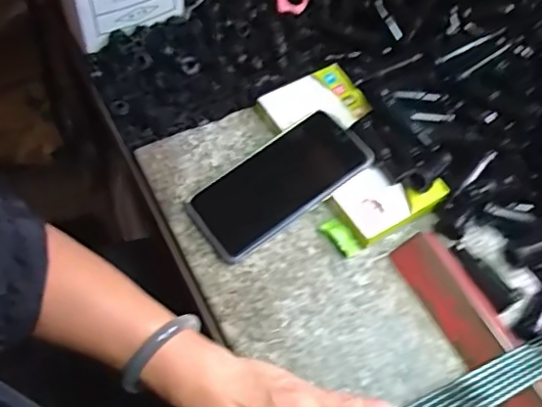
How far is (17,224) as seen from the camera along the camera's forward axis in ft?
1.256

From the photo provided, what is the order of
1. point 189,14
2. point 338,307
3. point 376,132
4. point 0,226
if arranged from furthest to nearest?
point 189,14 > point 376,132 > point 338,307 > point 0,226

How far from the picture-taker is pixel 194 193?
1.658 ft

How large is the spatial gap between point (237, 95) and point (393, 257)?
235 mm

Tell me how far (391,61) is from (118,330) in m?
0.369

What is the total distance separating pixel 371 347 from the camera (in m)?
0.452

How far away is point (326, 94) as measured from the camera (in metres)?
0.565

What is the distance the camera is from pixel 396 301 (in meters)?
0.473

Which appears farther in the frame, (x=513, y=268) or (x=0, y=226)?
(x=513, y=268)

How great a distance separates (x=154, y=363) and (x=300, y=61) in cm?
36.5

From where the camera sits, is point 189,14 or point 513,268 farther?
point 189,14

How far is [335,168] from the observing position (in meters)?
0.499

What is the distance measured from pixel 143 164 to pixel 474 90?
0.322 m

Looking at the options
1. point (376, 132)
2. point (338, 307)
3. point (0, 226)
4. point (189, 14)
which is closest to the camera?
point (0, 226)

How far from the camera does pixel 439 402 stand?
1.365 ft

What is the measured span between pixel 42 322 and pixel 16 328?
0.064ft

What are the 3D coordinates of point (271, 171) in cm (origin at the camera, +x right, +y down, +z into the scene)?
(0.0, -2.9, 50.5)

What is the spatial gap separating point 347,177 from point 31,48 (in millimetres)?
847

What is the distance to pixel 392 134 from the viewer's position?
0.516 meters

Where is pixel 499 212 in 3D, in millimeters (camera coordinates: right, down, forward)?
(200, 8, 502)

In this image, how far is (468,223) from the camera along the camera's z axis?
0.513 m

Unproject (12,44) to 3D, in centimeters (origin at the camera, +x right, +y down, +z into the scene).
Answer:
(-50.5, -31.0, 106.5)

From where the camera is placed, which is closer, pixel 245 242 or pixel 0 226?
pixel 0 226
